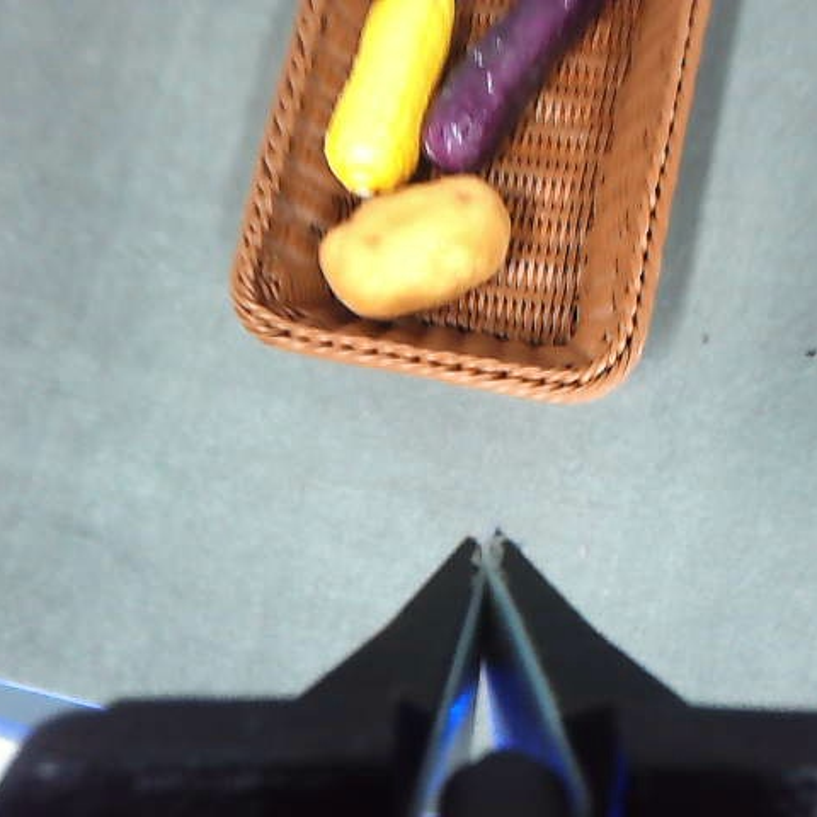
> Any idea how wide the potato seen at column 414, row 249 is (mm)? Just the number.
56
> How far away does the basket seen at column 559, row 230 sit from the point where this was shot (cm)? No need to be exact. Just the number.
41
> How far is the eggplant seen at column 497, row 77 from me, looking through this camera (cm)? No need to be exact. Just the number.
37
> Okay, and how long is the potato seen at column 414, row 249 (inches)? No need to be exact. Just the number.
4
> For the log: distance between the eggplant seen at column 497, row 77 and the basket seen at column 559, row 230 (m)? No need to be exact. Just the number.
0.08
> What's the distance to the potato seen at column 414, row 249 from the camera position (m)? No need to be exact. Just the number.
0.35
